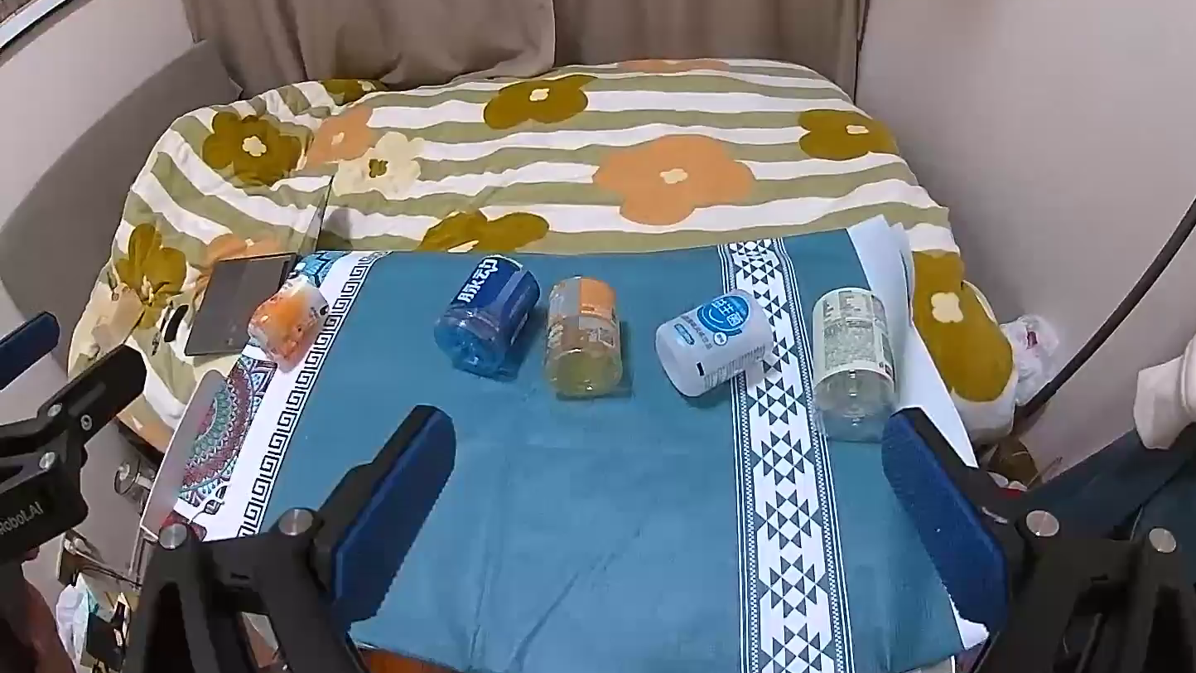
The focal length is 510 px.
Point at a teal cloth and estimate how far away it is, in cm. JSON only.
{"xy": [581, 550], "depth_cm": 30.0}
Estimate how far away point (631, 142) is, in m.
1.010
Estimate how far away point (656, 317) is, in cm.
45.1
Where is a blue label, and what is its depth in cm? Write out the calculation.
Location: (725, 315)
Opposite edges: (696, 314), (748, 314)
Apparent size = 748 − 696 = 52 px
Actual size ≈ 3.8 cm
Depth = focal length × actual size / apparent size = 510 × 3.8 / 52 = 37.3 cm
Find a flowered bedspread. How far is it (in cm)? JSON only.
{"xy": [646, 153], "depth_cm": 97.9}
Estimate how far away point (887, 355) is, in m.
0.345
